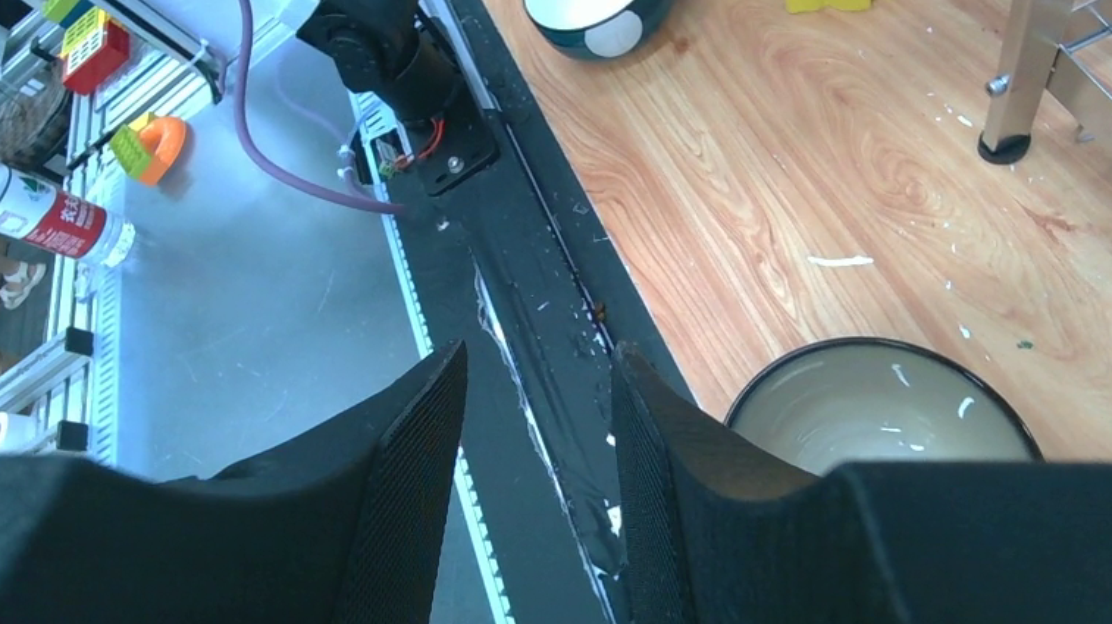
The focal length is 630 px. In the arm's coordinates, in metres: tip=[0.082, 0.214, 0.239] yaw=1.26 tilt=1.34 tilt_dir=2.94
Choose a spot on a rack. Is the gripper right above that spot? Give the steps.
Rack: pixel (1059, 33)
Spot straight below the gripper: (733, 480)
Error right in the picture ~ 0.173 m
Error up in the picture ~ 0.155 m
Picture right, in the arm's axes = (cos(yaw), sin(yaw)) = (cos(1.26), sin(1.26)) = (0.306, 0.952)
Picture up, in the arm's axes = (-sin(yaw), cos(yaw)) = (-0.952, 0.306)
Move = error right * picture right + error up * picture up = 0.173 * (0.306, 0.952) + 0.155 * (-0.952, 0.306) = (-0.095, 0.212) m
Goal = tip + move = (0.082, 0.214) + (-0.095, 0.212) = (-0.013, 0.426) m
Length of the move = sqrt((-0.095)**2 + 0.212**2) = 0.232 m
Lined up (within 0.02 m)? 0.232 >= 0.02, so no
